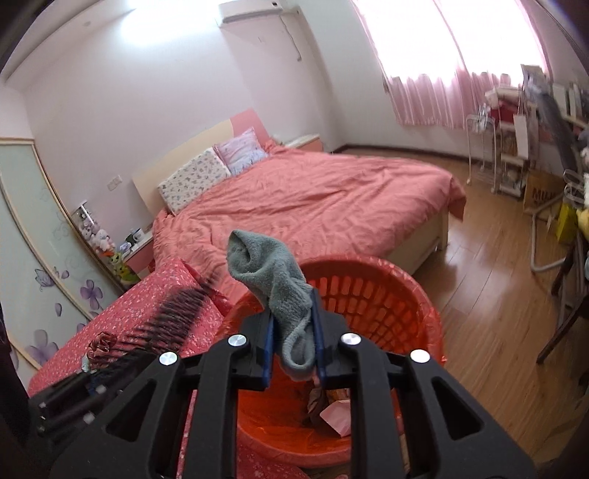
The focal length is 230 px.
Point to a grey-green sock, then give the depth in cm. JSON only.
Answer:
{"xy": [265, 265], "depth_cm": 11.6}

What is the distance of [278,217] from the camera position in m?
1.04

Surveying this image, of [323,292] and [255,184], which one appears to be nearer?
[323,292]

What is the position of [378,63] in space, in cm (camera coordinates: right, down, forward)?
(85.8, -180.7, 166.7)

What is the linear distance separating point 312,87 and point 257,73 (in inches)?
29.36

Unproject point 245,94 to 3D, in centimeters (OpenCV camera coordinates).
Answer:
(-52.9, -159.1, 205.7)

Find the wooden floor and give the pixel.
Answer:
[497,313]

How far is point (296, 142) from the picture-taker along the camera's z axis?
235.0cm

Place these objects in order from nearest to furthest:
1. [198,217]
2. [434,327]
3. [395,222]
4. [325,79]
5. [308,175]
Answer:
[434,327] < [395,222] < [308,175] < [198,217] < [325,79]

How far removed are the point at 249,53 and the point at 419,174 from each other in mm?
2330

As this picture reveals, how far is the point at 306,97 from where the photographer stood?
240.5 cm

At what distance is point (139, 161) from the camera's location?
69.08 inches

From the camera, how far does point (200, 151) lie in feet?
6.47

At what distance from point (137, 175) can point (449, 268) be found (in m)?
2.54

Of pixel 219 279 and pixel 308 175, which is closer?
pixel 219 279

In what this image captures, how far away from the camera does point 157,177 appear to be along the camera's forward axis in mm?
1835

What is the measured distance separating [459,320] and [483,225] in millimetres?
694

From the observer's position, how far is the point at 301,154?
176.2 cm

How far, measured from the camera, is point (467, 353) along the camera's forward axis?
23.52 inches
